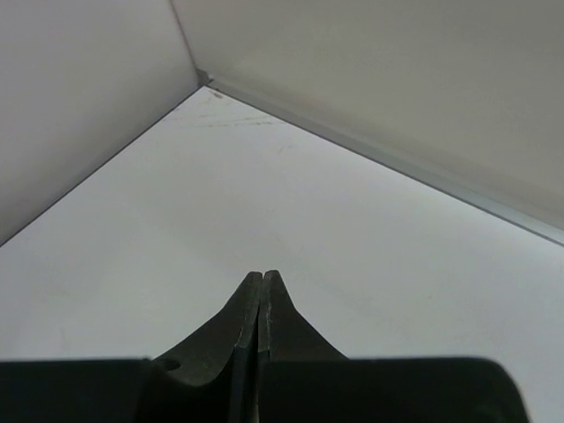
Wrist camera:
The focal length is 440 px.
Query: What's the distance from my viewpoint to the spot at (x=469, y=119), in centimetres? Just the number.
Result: 59.6
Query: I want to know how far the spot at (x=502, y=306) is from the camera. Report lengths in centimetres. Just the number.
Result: 54.0
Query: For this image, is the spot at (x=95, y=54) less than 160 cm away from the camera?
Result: Yes
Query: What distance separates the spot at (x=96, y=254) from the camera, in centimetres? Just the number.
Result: 73.1
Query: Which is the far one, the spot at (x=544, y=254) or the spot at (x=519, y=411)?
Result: spot at (x=544, y=254)
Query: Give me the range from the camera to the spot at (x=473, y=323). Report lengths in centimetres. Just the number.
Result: 53.4
